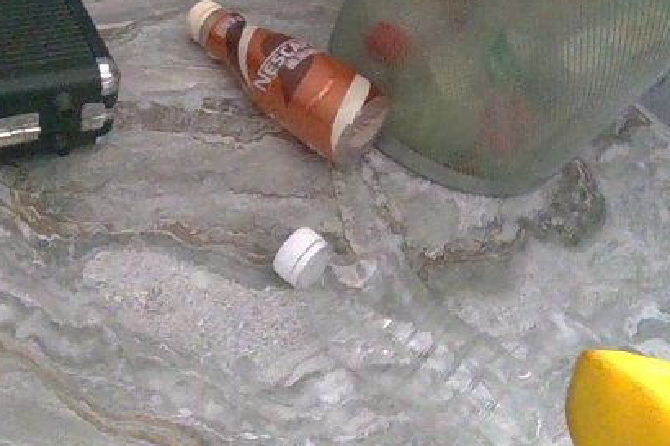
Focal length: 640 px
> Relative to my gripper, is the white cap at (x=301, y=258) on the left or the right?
Right
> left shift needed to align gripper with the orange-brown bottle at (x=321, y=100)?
No
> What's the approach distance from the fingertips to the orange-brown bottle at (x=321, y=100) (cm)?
Around 31.6 cm
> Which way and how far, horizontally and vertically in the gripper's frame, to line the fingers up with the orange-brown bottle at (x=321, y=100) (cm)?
4.3 cm right, 7.7 cm down
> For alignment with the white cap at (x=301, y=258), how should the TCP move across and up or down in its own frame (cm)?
2.7 cm right, 13.7 cm down
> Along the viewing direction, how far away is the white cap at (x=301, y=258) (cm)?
Around 35.7 cm
